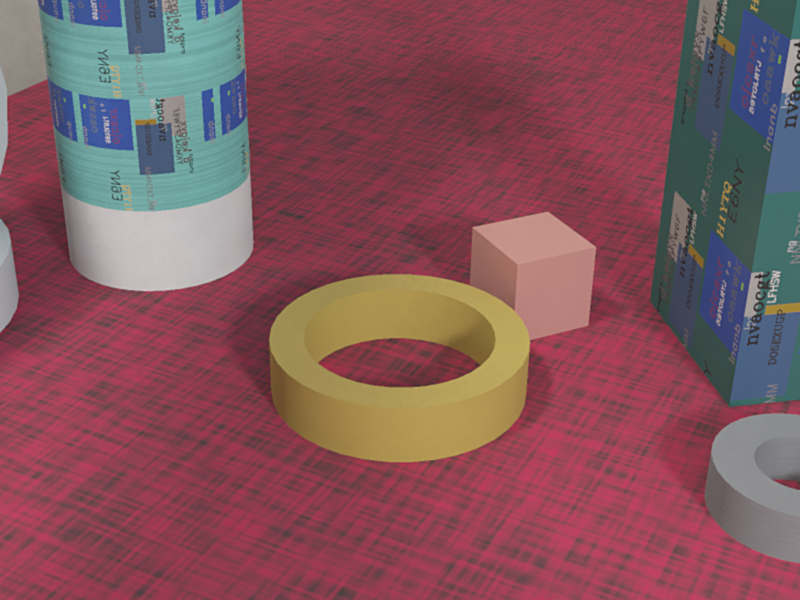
[request] Which is nearer to us in this shot, the surface at (743, 456) or the surface at (692, 219)?
[reply] surface at (743, 456)
[request] What's the depth to the cube at pixel (535, 271), in mm? Number only.
[reply] 535
[request] How far away does the surface at (794, 364) sit from the point where this was shot, in mm? Number only.
[reply] 503
[request] How far apart are the surface at (119, 203) and the cube at pixel (535, 271) in real space, point to point, in mm? Number only.
[reply] 185
[request] Which one's further back, the surface at (354, 270) or the surface at (103, 19)?
[reply] surface at (354, 270)
[request] If I'm looking through this camera, how far away is the surface at (704, 182), in mm? Number only.
[reply] 512
[request] Checking: how far is the surface at (743, 456) from the surface at (103, 19), in mm? Number only.
[reply] 304
[request] how far apart the surface at (692, 219) and the surface at (354, 270)
I need it in mm. Number only.
[reply] 163
